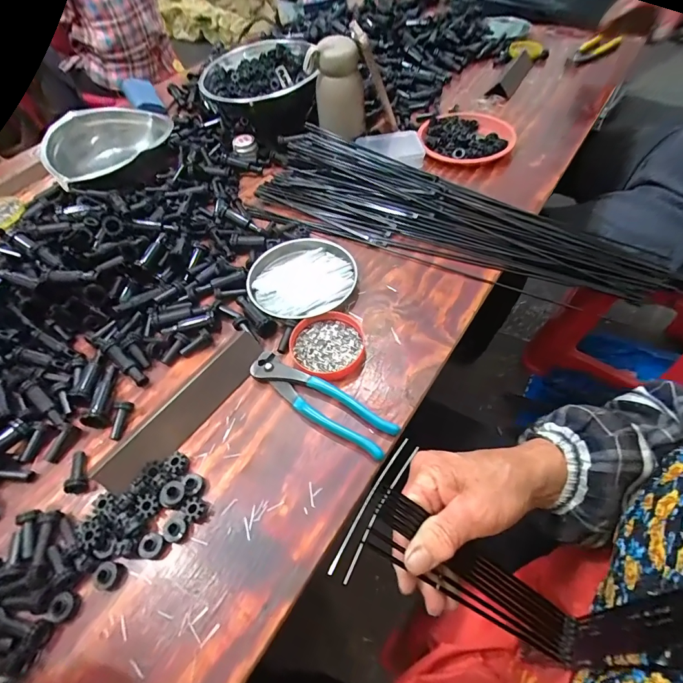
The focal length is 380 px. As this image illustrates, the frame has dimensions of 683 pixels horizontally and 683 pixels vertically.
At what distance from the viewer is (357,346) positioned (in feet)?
1.357

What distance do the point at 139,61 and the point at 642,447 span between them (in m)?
1.973

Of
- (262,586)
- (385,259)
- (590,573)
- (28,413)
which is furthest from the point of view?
(385,259)

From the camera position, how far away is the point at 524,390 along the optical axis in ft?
4.078

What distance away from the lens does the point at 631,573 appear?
23.6 cm

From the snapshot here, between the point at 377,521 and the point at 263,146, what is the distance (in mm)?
671

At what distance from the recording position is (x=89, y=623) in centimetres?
28.9

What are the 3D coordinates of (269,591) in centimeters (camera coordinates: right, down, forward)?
(-5.6, 19.5, 29.3)

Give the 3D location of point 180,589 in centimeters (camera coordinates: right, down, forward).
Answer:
(-12.8, 19.8, 29.9)

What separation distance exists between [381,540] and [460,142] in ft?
1.983

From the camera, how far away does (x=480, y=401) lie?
3.923 feet

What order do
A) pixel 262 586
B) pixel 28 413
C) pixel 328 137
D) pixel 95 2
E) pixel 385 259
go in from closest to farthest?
pixel 262 586
pixel 28 413
pixel 385 259
pixel 328 137
pixel 95 2

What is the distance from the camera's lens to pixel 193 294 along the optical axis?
18.18 inches

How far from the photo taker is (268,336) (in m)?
0.438

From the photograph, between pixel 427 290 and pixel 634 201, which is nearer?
pixel 427 290

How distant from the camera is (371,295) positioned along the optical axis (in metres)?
0.458

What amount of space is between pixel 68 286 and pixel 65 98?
173.8 centimetres

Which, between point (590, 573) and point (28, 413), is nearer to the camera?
point (590, 573)

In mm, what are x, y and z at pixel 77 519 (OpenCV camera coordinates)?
(-230, 156, 327)

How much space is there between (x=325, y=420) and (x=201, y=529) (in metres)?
0.140

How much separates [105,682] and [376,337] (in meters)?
0.360

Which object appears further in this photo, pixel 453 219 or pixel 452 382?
pixel 452 382

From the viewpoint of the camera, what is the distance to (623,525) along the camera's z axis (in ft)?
0.862
